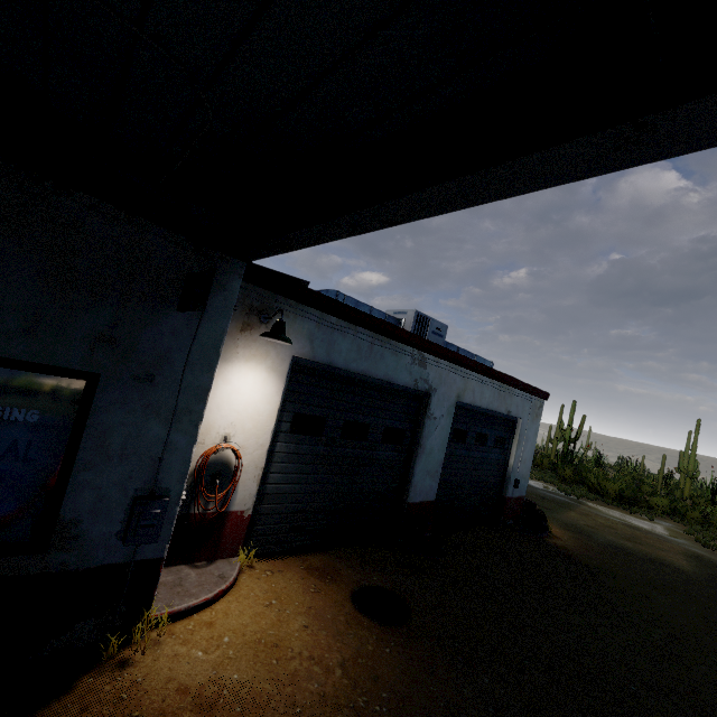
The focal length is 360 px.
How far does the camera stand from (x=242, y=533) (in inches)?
207

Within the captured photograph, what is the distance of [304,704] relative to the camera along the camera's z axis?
10.9 ft

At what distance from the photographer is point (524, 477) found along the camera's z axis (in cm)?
1140

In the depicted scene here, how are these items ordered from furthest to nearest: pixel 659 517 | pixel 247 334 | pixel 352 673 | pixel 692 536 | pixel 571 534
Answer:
1. pixel 659 517
2. pixel 692 536
3. pixel 571 534
4. pixel 247 334
5. pixel 352 673

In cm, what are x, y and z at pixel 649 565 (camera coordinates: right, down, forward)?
(899, 639, 1109)

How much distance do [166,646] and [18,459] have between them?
231 cm

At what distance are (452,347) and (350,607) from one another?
23.1 ft

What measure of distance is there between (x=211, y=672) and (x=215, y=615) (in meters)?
0.76

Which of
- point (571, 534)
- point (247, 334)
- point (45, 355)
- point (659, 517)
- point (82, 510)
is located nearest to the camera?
point (45, 355)

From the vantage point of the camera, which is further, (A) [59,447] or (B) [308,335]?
(B) [308,335]

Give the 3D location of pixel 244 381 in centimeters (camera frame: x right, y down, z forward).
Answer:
(-160, 32, 504)

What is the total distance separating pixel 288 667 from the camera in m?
3.70

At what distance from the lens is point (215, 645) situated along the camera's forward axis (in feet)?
12.2

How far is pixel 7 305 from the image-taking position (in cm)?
279

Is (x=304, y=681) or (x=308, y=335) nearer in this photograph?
(x=304, y=681)

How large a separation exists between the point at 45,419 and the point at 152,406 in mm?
798

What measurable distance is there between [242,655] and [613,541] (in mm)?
14708

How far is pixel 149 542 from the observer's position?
3504 mm

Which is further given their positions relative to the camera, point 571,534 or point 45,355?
point 571,534

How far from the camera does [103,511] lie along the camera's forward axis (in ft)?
10.9

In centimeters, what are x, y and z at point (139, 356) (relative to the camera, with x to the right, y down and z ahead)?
(-208, -2, 340)

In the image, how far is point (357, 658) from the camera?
4.07 metres

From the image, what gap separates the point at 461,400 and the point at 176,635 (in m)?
6.80
